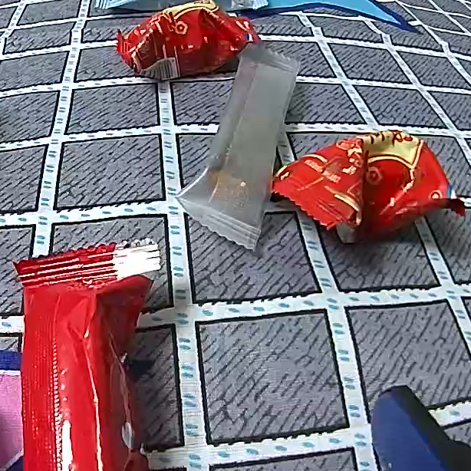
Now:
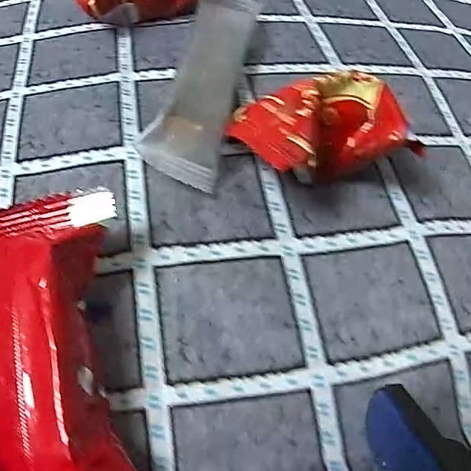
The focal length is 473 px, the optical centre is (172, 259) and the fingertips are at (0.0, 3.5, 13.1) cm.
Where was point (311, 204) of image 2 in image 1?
[353, 262]
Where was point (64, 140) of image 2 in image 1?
[105, 191]
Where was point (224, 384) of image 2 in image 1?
[267, 444]
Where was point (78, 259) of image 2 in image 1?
[120, 311]
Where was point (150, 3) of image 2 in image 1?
[191, 58]
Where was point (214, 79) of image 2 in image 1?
[257, 136]
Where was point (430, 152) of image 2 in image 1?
[466, 212]
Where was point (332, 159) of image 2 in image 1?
[375, 218]
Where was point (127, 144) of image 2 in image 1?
[169, 198]
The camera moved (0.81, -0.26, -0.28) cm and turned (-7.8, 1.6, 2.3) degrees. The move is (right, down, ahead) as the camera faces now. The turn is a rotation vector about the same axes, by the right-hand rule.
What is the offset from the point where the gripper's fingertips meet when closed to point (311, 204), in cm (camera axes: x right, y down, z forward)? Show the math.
Same point in image 1: (353, 262)
Lens distortion: too large to triangulate
Depth by eye ≈ 14.0 cm
Right of the camera ≈ 4.3 cm
Down from the camera ≈ -1.7 cm
From the fingertips = (right, down, depth) - fingertips = (4.3, -1.7, 14.0) - (0.0, 3.5, 13.1) = (4.3, -5.2, 0.9) cm
Would closing now pinch that exact spot? no
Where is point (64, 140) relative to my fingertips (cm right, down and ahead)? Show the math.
Same point in image 1: (105, 191)
Lens distortion: too large to triangulate
Depth by eye ≈ 15.3 cm
Right of the camera ≈ -3.6 cm
Down from the camera ≈ -4.0 cm
From the fingertips = (right, down, depth) - fingertips = (-3.6, -4.0, 15.3) - (0.0, 3.5, 13.1) = (-3.6, -7.5, 2.2) cm
Would closing now pinch that exact spot? no
